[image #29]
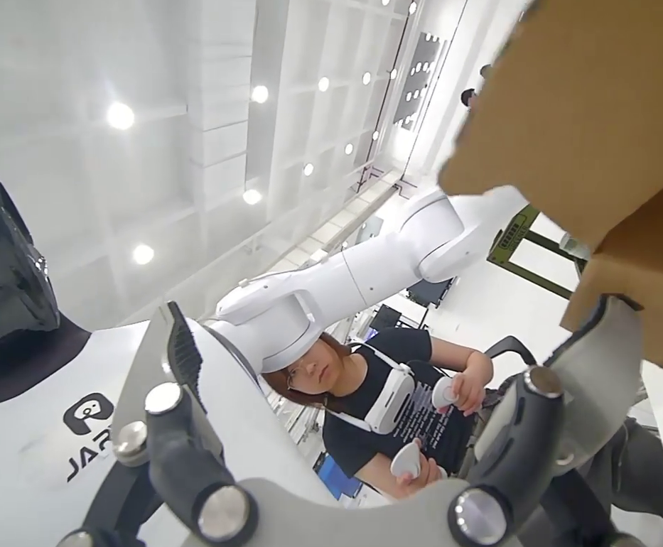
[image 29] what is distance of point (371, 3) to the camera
4.55 m

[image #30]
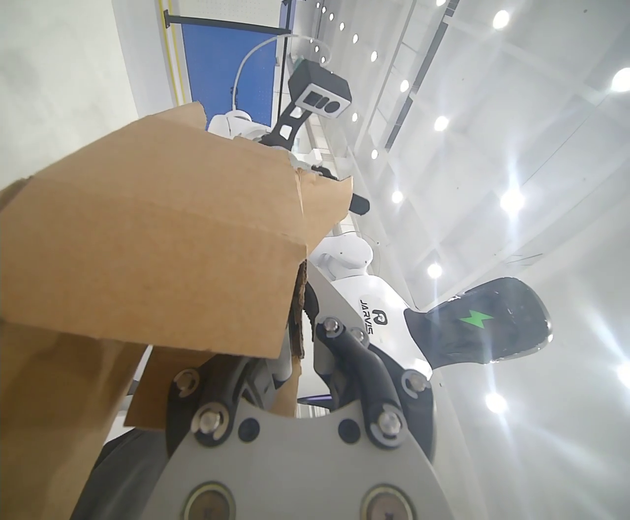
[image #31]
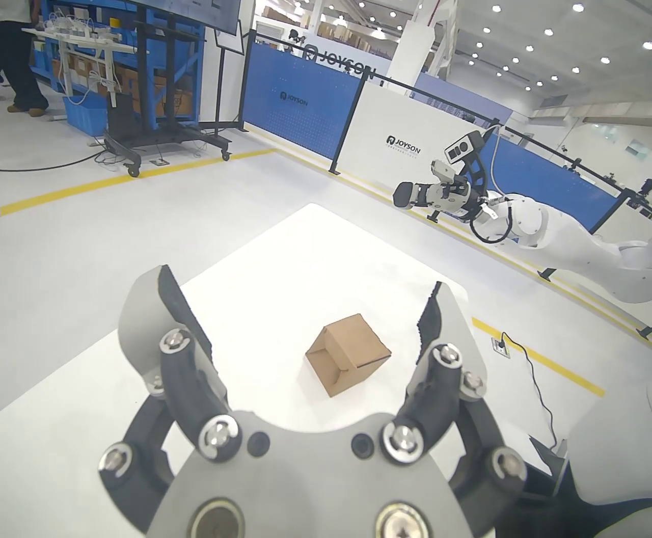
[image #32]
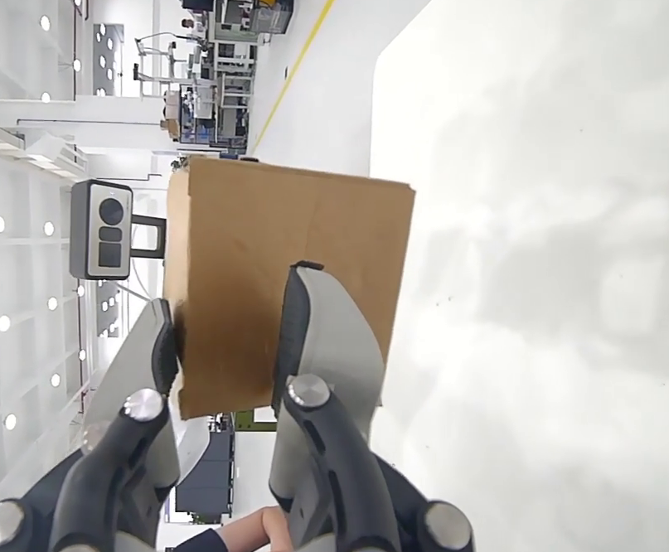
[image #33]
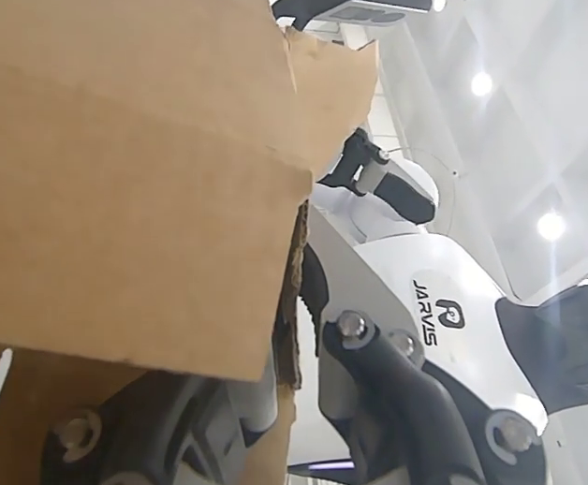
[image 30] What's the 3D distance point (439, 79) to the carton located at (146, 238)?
5.94 m

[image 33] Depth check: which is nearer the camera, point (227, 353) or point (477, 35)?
Point (227, 353)

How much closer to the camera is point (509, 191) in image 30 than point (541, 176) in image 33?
1.12 m

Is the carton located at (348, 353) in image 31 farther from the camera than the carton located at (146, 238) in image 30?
Yep

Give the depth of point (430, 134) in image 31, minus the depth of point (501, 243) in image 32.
2.17 m

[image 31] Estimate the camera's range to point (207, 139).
2.39 m

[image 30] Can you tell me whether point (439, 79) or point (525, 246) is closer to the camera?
Point (525, 246)

